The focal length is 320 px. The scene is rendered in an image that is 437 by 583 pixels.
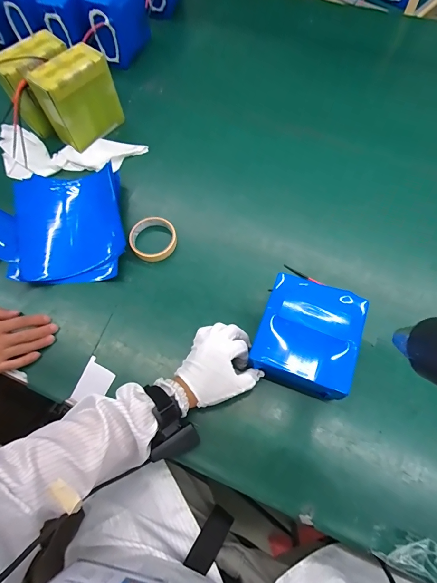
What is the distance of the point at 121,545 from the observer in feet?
1.311

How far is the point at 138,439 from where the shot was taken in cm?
38.1

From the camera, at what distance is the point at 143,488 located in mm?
452

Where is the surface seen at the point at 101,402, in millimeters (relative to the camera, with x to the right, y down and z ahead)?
(-140, 133, 384)

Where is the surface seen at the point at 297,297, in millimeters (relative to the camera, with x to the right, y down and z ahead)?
(114, 9, 464)

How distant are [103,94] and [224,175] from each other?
0.290 metres

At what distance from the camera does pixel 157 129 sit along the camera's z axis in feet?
2.383

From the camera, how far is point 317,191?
2.353 ft

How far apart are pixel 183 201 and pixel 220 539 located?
0.557m

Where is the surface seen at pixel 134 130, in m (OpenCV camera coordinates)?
(-0.193, -0.367, 0.731)

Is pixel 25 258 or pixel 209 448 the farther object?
pixel 25 258

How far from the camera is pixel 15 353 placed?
507mm

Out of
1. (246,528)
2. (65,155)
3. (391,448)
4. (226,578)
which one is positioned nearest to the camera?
(226,578)

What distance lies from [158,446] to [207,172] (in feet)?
1.707

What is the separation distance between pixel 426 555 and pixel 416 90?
2.865 ft

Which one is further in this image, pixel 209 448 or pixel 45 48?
pixel 45 48

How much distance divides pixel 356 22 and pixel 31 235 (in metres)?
1.015

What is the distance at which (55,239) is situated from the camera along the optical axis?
593mm

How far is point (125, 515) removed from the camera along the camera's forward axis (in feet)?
1.409

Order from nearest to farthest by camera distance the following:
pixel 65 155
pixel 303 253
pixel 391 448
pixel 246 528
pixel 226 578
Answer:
pixel 226 578 → pixel 391 448 → pixel 303 253 → pixel 65 155 → pixel 246 528

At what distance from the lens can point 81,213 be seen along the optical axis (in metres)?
0.624

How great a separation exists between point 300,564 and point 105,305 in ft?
1.564
